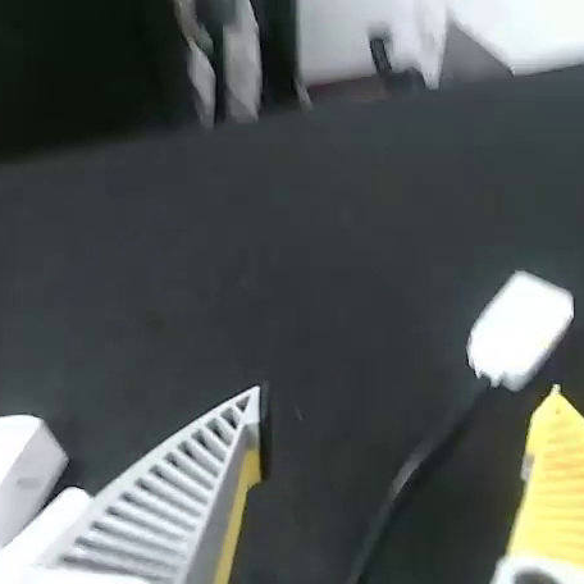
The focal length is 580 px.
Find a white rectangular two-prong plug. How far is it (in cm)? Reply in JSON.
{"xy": [520, 328], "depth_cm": 25.3}
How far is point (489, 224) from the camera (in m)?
0.318
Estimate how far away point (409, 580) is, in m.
0.211
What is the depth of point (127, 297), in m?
0.299
